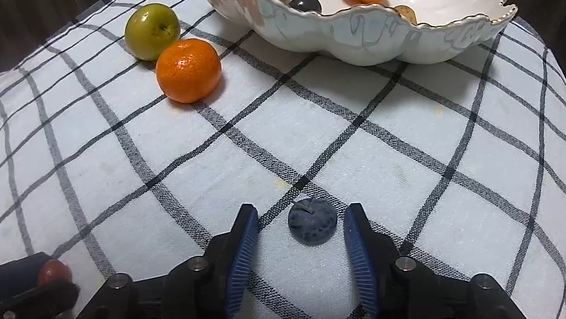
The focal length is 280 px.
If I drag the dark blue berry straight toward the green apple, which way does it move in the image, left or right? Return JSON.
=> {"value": "left"}
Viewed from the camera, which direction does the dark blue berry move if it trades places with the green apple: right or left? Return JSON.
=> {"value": "left"}
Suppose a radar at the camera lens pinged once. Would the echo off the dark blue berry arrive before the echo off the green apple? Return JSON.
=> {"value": "yes"}
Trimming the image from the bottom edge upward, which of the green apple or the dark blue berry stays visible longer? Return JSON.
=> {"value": "the green apple"}
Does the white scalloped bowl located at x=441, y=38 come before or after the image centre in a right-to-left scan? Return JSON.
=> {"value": "before"}
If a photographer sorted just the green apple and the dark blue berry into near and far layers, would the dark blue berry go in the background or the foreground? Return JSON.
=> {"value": "the foreground"}
